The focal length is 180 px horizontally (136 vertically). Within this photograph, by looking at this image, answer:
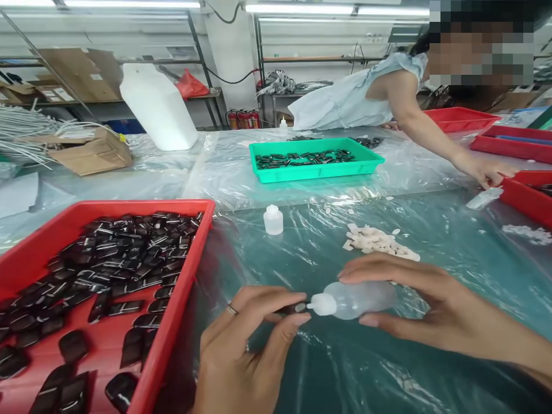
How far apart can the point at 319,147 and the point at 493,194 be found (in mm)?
500

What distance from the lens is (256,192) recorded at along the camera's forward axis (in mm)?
469

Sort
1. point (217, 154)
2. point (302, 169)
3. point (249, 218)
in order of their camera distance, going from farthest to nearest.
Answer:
point (217, 154) → point (302, 169) → point (249, 218)

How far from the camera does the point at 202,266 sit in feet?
1.01

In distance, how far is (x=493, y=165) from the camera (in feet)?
1.36

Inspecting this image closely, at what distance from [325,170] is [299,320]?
1.497 feet

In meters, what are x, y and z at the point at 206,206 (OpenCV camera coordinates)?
(-0.136, -0.001, 0.359)

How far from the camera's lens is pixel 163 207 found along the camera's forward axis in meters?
0.36

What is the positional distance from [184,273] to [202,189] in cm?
31.5

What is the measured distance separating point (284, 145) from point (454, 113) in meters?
0.81

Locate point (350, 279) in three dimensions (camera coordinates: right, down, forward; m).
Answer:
(0.068, 0.087, 0.160)

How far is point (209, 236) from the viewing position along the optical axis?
359 mm

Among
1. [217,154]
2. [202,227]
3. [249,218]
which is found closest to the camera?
[202,227]

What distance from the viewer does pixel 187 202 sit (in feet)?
1.21

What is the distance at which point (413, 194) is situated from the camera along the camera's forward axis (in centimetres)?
44.1

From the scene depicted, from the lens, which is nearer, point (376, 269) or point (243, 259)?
point (376, 269)

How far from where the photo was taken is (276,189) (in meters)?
0.48

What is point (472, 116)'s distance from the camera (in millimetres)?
768

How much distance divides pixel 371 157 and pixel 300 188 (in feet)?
0.83

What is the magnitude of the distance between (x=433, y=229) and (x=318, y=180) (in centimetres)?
30.3

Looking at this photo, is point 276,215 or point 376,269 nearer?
point 376,269

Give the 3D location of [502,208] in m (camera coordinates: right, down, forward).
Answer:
(0.521, 0.004, 0.390)
